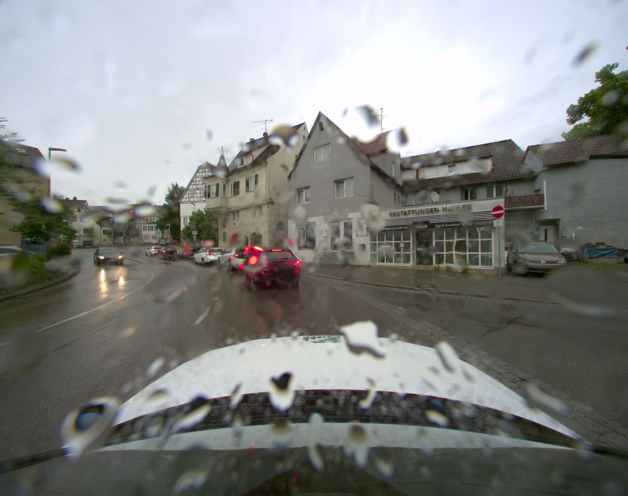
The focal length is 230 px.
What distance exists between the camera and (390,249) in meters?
15.3

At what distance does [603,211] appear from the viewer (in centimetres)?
1650

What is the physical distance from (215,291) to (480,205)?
43.1 feet

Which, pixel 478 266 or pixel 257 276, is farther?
pixel 478 266

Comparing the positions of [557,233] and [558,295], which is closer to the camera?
[558,295]

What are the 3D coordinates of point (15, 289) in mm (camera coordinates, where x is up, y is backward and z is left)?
(-1658, -9199, 11850)

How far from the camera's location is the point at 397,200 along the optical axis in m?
21.6

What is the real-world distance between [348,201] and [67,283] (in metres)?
16.0

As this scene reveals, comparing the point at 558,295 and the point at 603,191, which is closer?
the point at 558,295

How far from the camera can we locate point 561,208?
1764cm

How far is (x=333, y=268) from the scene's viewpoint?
1532 centimetres

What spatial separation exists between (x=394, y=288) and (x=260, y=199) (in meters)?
17.4

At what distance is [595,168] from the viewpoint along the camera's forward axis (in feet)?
55.0

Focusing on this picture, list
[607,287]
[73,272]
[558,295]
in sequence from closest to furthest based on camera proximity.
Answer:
[558,295]
[607,287]
[73,272]

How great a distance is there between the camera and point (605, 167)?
16.5 m

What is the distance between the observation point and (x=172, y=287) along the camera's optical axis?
922 cm

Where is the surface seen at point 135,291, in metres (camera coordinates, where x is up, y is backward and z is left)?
(-1.60, -8.49, 6.60)

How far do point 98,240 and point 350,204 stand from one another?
8038 centimetres

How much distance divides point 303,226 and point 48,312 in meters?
15.1

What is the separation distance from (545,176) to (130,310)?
26231 millimetres

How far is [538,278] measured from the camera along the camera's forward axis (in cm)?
1027

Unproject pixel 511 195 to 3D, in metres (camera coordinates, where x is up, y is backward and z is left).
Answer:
(4.26, -19.91, -16.35)

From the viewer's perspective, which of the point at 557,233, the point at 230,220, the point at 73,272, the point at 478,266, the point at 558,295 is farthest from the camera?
the point at 230,220
